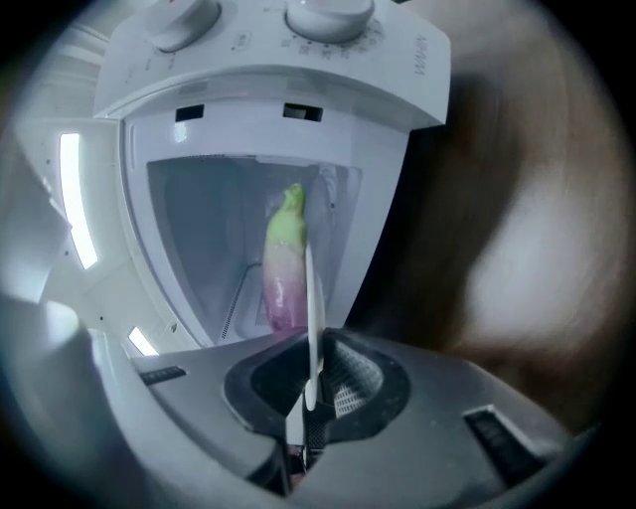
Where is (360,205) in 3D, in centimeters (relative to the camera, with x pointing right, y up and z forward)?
(3.2, 3.8, 11.4)

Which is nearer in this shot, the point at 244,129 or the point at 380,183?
the point at 244,129

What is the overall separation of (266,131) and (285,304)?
0.13m

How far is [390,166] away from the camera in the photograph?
9.8 centimetres

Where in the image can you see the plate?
(310,297)

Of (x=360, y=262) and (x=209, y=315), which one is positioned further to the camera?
(x=209, y=315)

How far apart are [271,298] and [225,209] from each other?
9.40 inches

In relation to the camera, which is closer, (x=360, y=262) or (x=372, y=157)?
(x=372, y=157)

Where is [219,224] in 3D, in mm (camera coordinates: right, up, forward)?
(-182, 52, 240)

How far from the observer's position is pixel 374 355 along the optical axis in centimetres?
6.7

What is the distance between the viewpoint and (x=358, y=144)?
0.09 metres

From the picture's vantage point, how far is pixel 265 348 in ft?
0.23

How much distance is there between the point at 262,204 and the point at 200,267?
0.23 m

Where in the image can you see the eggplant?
(284, 263)

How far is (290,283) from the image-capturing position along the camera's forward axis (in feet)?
0.38

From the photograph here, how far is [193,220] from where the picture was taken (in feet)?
0.50

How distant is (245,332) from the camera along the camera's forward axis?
0.833 feet

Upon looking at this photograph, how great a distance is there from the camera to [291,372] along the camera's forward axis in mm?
77

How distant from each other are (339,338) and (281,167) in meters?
0.35
